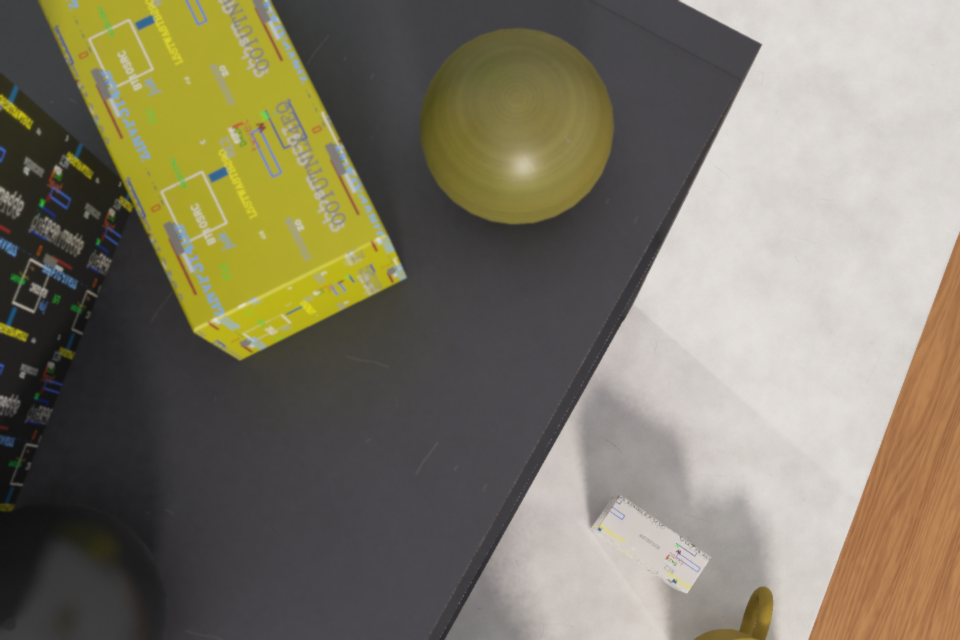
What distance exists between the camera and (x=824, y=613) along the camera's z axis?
189.9cm

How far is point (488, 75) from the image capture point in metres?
0.444

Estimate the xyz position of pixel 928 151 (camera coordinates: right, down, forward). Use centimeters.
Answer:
(35.8, -13.4, 110.1)

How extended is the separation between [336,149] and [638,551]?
606 mm

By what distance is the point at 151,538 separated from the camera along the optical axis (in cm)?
48.8

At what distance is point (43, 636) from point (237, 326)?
11.1 cm

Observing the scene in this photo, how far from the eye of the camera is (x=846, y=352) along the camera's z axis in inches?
42.46

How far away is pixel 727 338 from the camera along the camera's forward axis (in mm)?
1083

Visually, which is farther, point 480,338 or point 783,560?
point 783,560

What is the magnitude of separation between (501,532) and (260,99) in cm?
66.1

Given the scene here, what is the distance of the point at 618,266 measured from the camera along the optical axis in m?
0.498

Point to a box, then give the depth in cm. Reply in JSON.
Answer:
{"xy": [650, 543], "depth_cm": 97.7}

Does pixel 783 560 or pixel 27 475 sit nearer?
pixel 27 475

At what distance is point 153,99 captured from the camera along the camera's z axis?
1.433 feet

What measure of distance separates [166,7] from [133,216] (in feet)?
0.307

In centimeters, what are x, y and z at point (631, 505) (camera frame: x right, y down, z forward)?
(10.8, 13.2, 98.1)

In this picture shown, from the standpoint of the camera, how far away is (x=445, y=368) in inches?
19.46

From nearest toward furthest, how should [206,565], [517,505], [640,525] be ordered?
[206,565] < [640,525] < [517,505]
